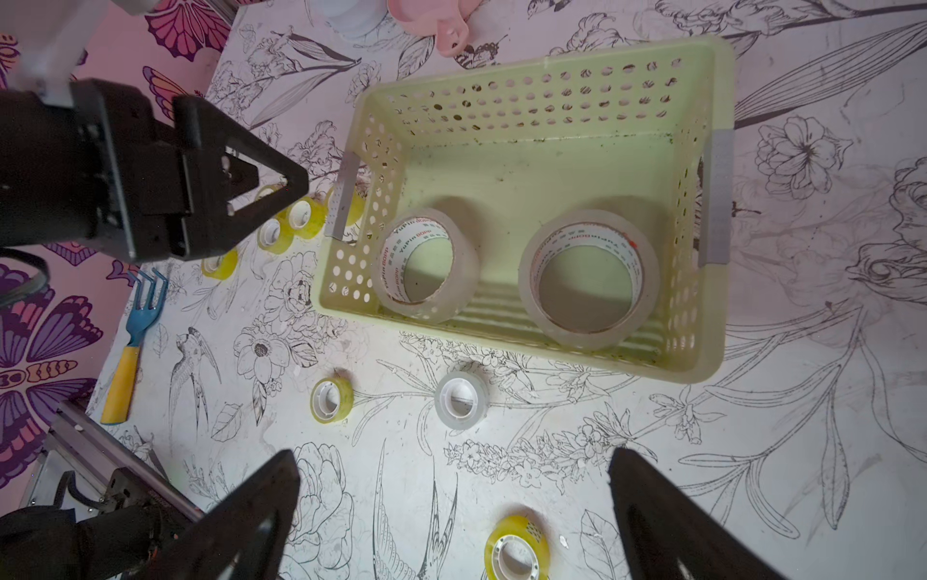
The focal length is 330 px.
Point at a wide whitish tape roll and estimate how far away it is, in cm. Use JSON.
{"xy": [596, 228], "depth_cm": 25.6}
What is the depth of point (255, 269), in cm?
44.6
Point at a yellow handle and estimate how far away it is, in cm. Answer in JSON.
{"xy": [123, 379], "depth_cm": 47.4}
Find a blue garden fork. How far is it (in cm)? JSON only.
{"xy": [143, 317], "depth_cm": 50.1}
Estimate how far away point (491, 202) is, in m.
0.335
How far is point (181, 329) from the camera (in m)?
0.474
